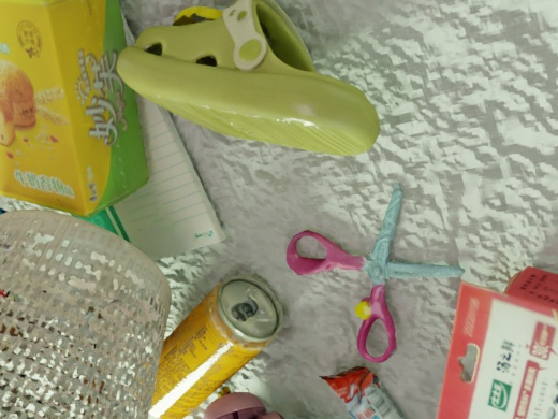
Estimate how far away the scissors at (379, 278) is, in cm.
66.1
